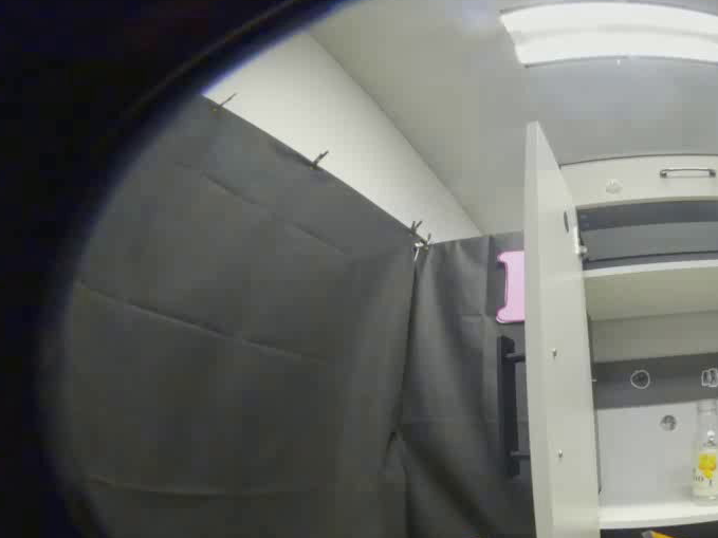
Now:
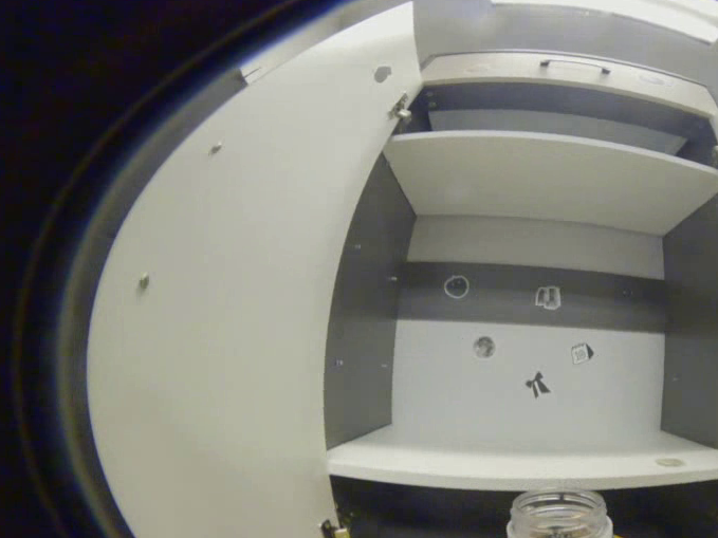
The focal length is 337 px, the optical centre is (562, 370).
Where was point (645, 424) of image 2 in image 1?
out of view
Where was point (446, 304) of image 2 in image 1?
[635, 394]
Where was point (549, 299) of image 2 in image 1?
[711, 379]
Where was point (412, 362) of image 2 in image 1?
[616, 441]
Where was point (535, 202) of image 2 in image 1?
[685, 303]
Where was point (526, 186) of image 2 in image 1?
[678, 295]
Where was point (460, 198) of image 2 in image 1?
[626, 308]
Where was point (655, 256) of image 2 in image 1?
out of view
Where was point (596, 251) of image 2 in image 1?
out of view
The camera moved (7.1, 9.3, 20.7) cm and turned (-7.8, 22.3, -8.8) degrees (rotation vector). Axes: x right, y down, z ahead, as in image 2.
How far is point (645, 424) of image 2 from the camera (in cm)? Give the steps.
In image 1: out of view, so can't triangulate
Estimated depth ~ 66.0 cm
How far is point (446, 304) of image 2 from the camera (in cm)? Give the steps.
In image 1: (635, 394)
Lens distortion: too large to triangulate
Estimated depth ~ 59.1 cm
